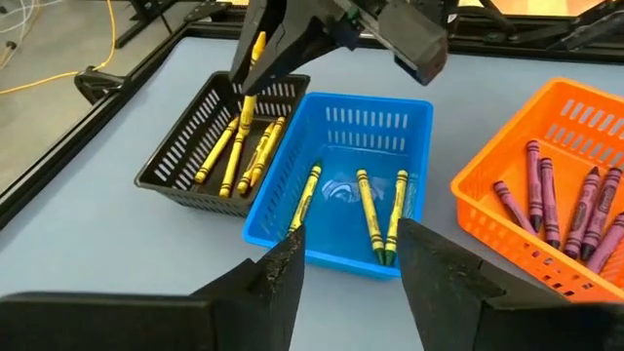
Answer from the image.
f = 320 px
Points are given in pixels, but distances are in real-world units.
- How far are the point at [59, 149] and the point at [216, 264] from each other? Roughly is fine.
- 254mm
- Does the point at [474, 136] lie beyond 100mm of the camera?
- yes
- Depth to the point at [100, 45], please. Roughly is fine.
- 2347mm
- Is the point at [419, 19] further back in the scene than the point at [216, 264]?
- no
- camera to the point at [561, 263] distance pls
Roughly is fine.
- 177mm
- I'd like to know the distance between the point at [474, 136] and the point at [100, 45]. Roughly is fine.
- 2867mm
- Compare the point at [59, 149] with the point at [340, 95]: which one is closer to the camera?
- the point at [340, 95]
